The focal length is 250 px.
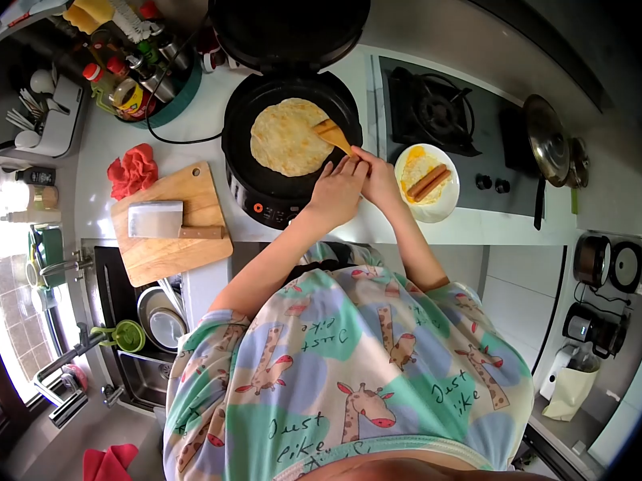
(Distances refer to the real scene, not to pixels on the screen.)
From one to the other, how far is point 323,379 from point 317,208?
25.1cm

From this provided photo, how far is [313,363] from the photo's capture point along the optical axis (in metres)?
0.22

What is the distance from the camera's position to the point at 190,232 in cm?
53.9

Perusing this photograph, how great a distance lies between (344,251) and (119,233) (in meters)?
0.61

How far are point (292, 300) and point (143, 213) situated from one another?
0.50m

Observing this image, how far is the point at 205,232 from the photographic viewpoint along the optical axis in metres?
0.54

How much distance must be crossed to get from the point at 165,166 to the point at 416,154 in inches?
26.37

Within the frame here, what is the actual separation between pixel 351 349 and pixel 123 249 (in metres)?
0.67

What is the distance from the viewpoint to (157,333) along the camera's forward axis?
680mm

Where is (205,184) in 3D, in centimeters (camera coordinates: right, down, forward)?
(-28.1, -13.8, 54.5)

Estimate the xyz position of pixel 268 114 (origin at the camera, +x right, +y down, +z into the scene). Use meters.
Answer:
(-0.118, -0.292, 0.509)

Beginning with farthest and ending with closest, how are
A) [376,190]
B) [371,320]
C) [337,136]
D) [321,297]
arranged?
[337,136]
[376,190]
[321,297]
[371,320]

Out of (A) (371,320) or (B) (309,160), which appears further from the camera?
(B) (309,160)

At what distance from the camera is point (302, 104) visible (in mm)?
518

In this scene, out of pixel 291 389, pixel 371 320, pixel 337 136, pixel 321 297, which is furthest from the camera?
pixel 337 136

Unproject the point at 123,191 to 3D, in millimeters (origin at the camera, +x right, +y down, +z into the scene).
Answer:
(-545, -138, 515)

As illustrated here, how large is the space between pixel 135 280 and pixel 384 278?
65.6cm

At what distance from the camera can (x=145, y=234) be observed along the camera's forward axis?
54.0 centimetres

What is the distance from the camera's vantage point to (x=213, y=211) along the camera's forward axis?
0.56 meters

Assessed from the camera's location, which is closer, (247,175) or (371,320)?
(371,320)

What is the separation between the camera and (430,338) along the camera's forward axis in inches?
9.21

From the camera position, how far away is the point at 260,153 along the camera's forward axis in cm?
51.6
